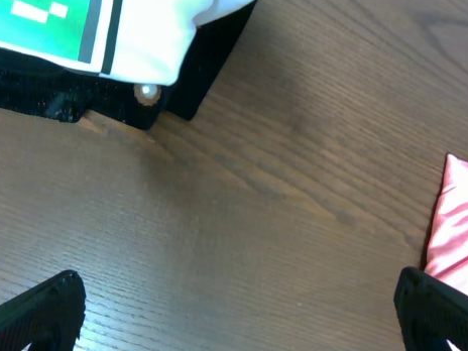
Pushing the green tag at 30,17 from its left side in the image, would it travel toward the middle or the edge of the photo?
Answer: the middle
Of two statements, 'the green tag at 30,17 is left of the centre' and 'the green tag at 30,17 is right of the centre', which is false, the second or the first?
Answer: the second
